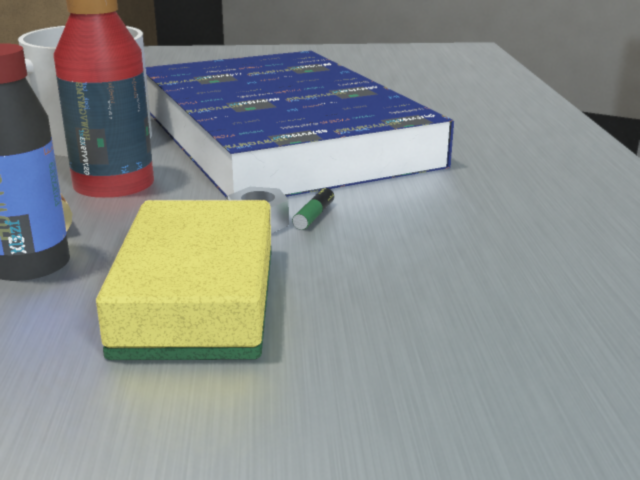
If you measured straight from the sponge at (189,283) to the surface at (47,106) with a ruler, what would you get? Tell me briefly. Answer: Close to 0.287 m.
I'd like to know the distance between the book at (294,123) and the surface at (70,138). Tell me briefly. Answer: That's roughly 0.146 m.
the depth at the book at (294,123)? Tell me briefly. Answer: 0.533 m from the camera.
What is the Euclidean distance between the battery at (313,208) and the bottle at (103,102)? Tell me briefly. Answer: My estimate is 0.145 m.
